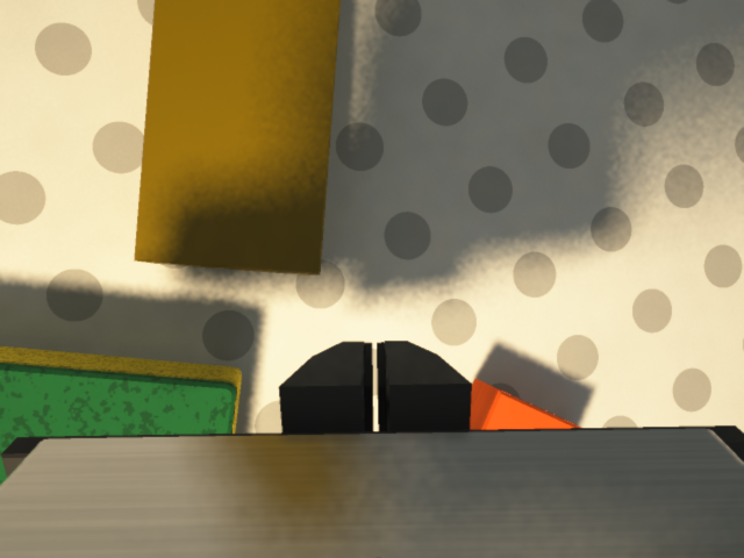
Is the gripper going to be short of the block at (237, 134) even after moving 1.2 cm in the direction it points? Write 1 for yes and 0 for no.
Answer: 1
Are you pointing at pixel (233, 170) closely enough that the miss is under 5 cm? Write 1 for yes and 0 for no.
Answer: 0
Estimate how much forward motion is left before the fingertips come level with pixel (328, 148).
Answer: about 2.9 cm
distance gripper fingertips→pixel (292, 126)?
Answer: about 6.9 cm
Left or right: where is the block at (237, 134) relative to the jaws?
Answer: left
